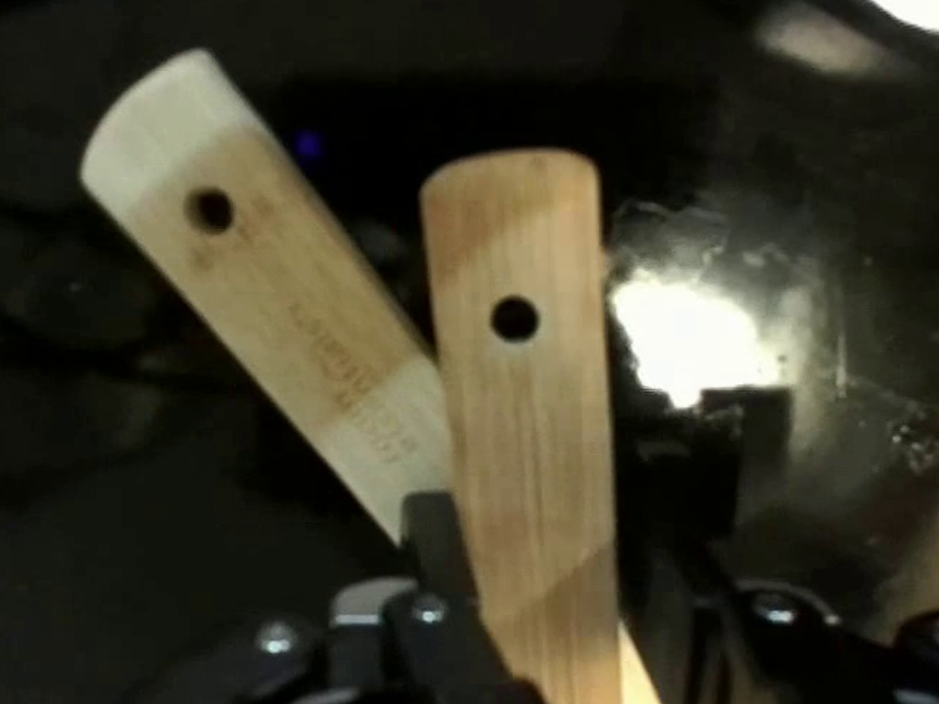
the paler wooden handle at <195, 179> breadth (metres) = 0.024
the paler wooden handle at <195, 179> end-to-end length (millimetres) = 71
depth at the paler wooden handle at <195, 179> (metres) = 0.149
